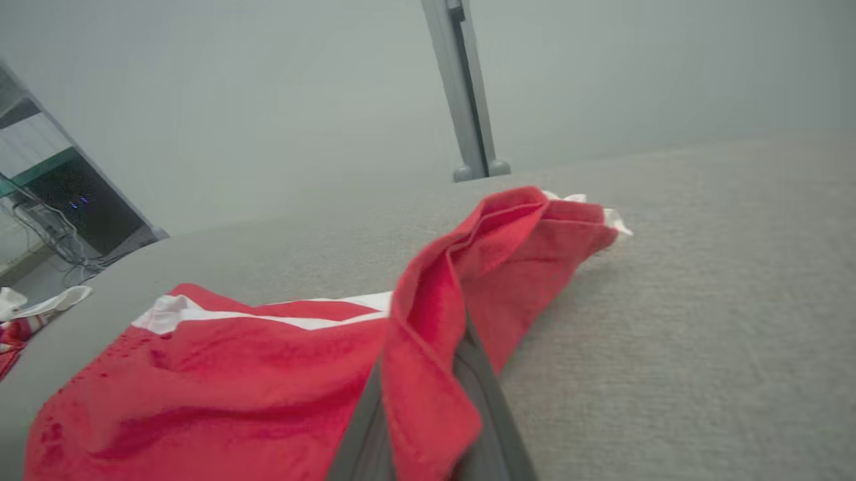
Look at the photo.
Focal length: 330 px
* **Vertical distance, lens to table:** 0.139 meters
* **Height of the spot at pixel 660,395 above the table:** 0.000 meters
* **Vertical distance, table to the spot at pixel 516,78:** 0.023 meters
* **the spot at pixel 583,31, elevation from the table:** 0.065 meters
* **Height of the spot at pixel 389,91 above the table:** 0.052 meters
